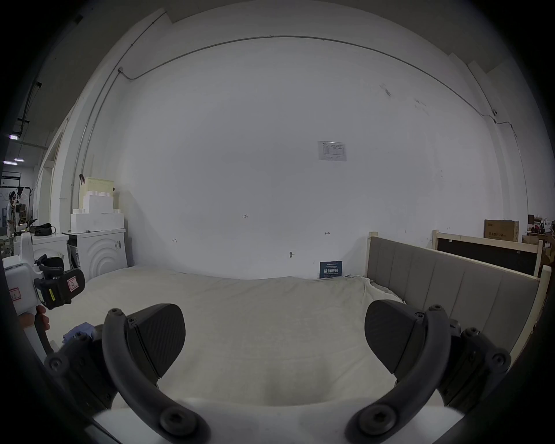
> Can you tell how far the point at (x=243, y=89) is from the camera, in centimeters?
115.6
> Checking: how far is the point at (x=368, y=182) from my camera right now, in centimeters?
115.3
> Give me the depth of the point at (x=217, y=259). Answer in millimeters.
1211
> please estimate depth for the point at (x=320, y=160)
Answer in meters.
1.163
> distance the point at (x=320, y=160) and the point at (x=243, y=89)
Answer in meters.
0.973
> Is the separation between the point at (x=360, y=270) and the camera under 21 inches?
Nope.
